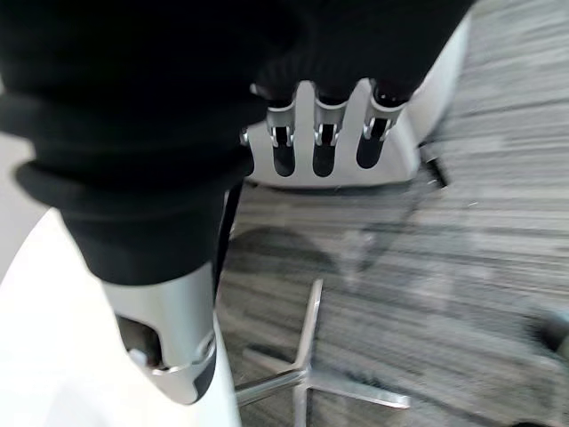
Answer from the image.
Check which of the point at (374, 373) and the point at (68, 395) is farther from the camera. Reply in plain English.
The point at (374, 373), it's more distant.
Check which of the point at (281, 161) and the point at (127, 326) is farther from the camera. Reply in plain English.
The point at (281, 161), it's more distant.
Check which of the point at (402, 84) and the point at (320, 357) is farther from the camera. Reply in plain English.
The point at (320, 357), it's more distant.
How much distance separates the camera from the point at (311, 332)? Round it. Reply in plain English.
It's 67 cm away.
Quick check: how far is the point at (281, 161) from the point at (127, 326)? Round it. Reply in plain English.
Just about 13 cm.
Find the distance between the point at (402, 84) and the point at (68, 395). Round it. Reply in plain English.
About 28 cm apart.
